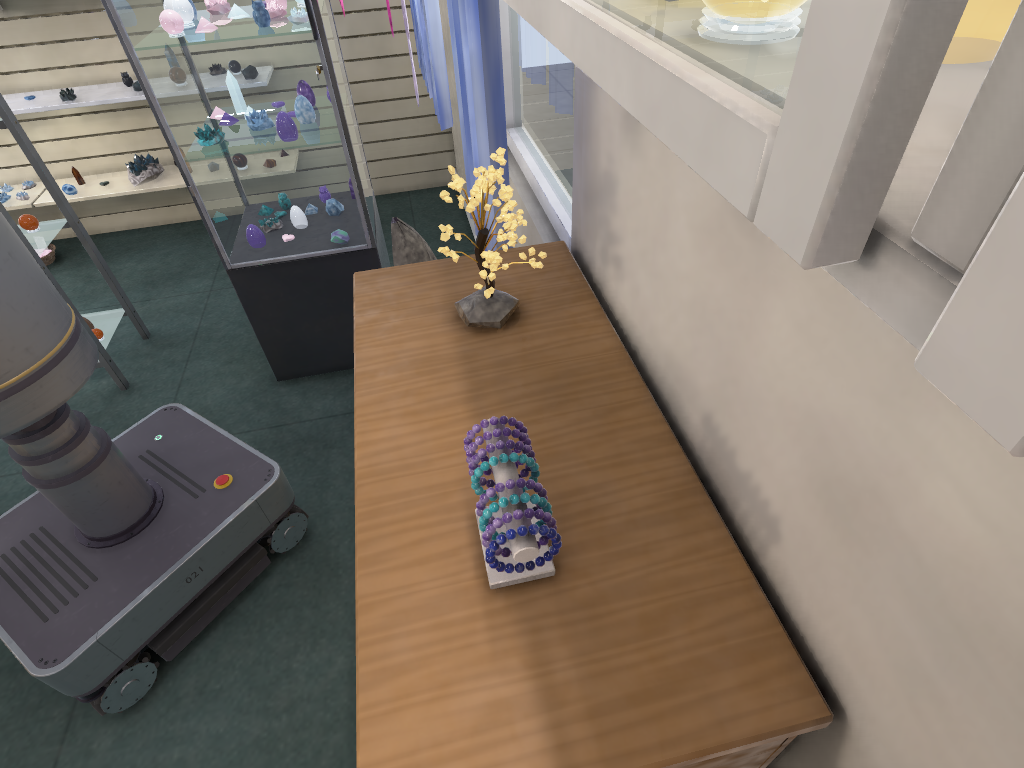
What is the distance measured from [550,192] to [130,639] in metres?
1.436

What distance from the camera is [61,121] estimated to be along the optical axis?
2777 millimetres

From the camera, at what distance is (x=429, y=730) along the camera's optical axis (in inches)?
19.51

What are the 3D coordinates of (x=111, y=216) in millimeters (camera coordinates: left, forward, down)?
(2214, 3117, -926)

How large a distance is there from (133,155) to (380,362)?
2.967 metres

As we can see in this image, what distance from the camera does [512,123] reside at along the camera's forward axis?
1786 mm

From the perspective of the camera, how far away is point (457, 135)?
2939 millimetres

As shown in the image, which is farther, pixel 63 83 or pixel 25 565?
pixel 63 83

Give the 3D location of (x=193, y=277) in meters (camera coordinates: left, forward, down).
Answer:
(1.565, 2.770, -0.523)

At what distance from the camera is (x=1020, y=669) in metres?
0.323

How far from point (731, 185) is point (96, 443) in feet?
4.930

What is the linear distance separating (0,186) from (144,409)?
5.822 ft

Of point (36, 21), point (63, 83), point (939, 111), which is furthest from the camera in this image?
point (63, 83)

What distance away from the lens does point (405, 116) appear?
10.127 feet

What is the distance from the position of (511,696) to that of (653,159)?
0.603 meters

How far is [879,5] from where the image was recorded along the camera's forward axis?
0.289 feet

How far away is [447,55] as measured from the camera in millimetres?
2724

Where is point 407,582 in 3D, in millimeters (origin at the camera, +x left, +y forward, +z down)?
(111, 598, 211)

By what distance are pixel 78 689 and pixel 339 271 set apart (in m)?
1.301

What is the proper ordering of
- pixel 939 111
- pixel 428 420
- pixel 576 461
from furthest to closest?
pixel 428 420, pixel 576 461, pixel 939 111

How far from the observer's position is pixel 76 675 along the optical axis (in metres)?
1.178

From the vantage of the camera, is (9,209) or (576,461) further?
(9,209)

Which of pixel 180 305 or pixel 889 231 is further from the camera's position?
pixel 180 305
